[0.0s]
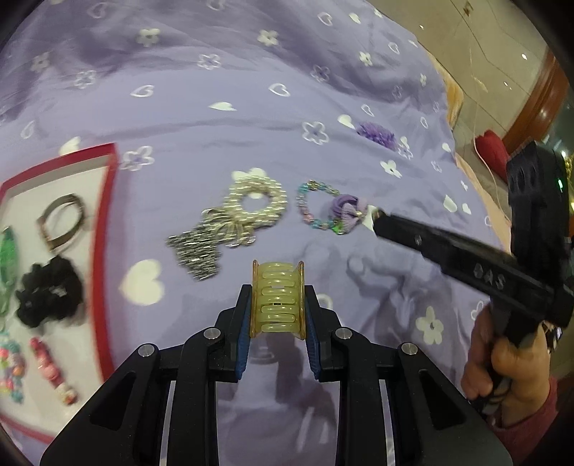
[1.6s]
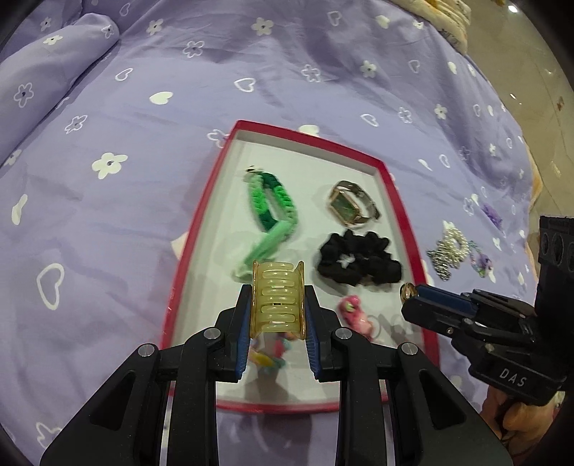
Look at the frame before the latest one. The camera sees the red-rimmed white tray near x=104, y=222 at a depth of 6 inches.
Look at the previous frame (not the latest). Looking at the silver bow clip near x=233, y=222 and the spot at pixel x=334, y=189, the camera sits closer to the silver bow clip near x=233, y=222.
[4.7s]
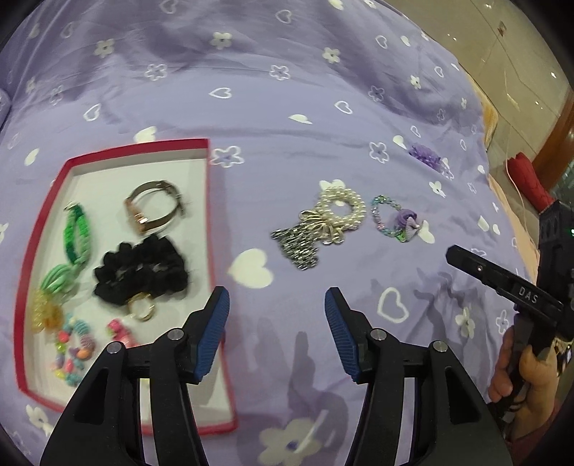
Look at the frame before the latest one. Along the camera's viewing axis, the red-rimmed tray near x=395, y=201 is 10 inches out.
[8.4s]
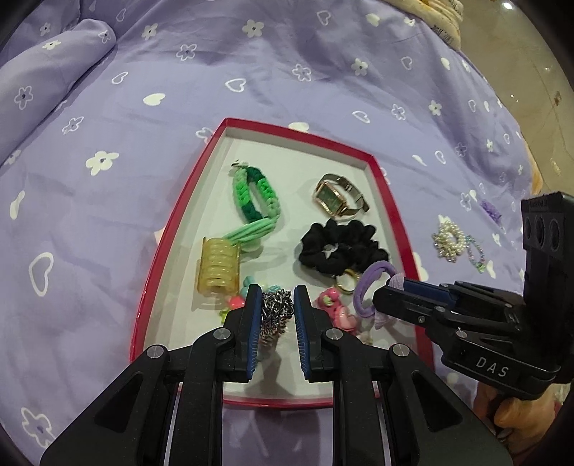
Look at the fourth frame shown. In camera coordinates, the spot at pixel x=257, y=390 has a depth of 5 inches.
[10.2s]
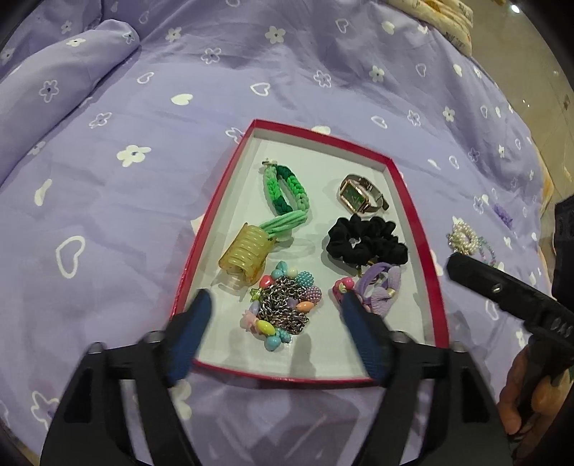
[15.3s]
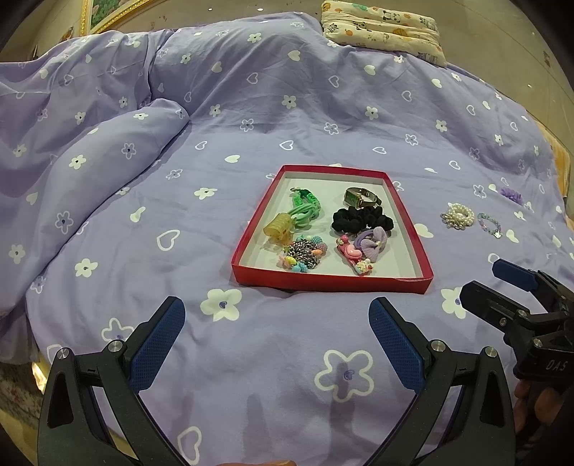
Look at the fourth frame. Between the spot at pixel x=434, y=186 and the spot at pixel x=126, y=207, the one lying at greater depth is the spot at pixel x=434, y=186.
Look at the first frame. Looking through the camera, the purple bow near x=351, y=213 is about 9 inches away.
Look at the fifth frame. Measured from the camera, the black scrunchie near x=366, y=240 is 7 inches away.
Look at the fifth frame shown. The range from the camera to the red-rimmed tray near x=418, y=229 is 8 inches.
